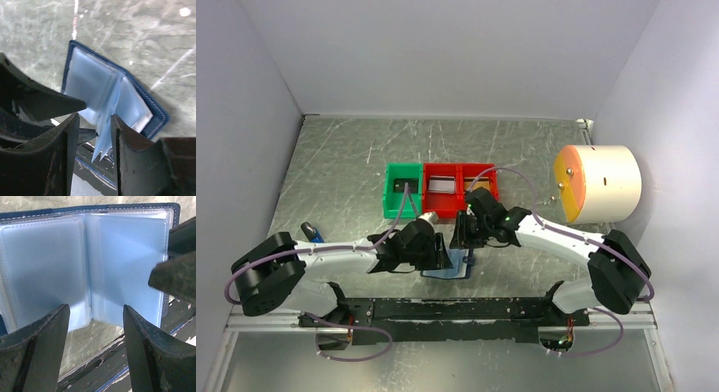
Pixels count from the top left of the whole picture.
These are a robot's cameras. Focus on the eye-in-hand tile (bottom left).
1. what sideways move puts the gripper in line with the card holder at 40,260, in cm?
Left 4.2 cm
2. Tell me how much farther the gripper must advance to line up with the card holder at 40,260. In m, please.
0.011 m
